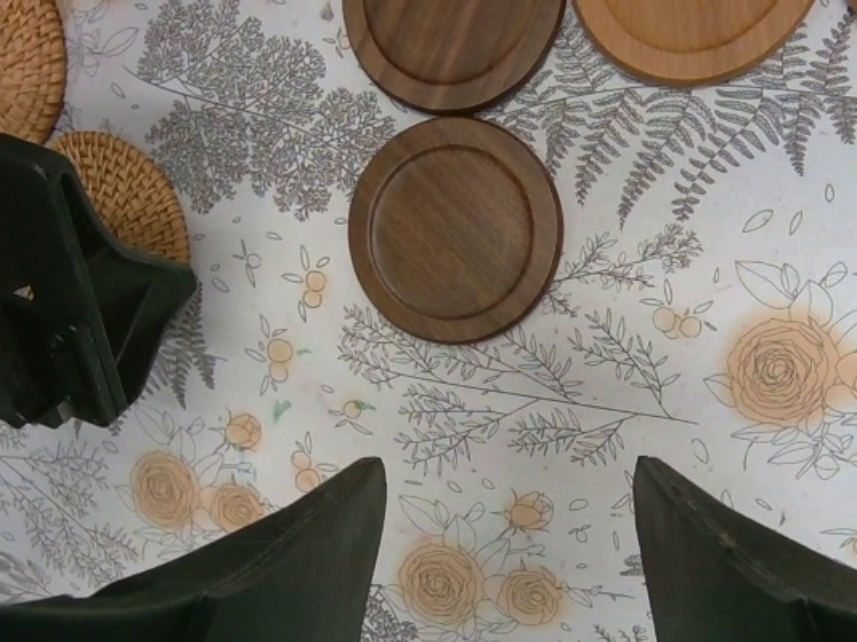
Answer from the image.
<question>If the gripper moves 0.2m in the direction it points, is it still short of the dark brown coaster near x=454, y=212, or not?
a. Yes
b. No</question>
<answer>b</answer>
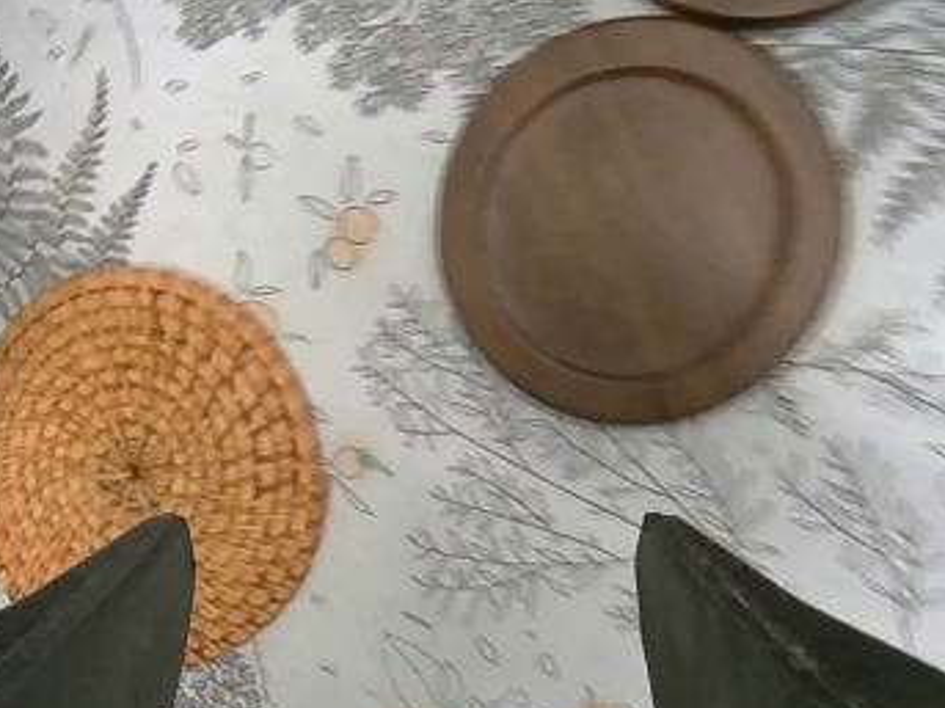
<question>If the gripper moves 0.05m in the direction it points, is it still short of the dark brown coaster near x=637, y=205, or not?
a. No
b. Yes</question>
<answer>b</answer>
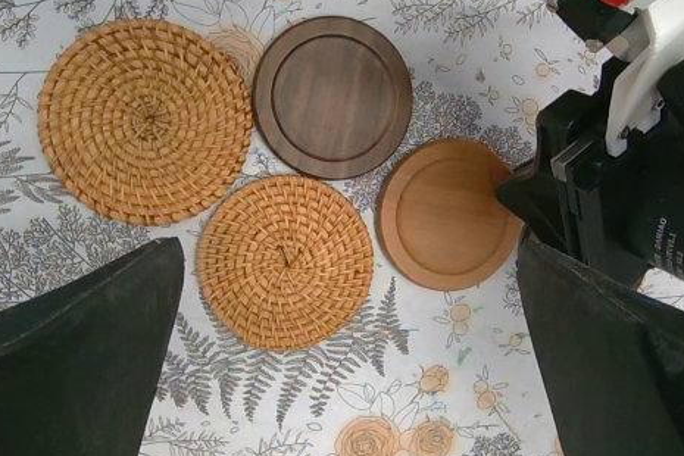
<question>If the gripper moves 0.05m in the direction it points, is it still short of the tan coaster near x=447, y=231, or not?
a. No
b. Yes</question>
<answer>b</answer>
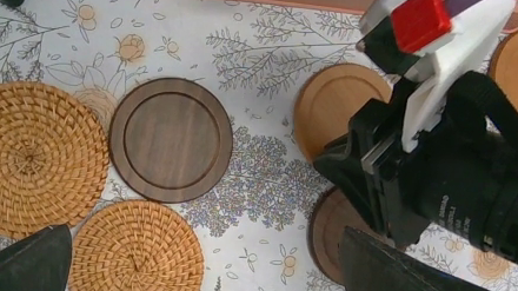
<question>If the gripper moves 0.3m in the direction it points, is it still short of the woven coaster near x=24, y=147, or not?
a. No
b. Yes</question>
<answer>a</answer>
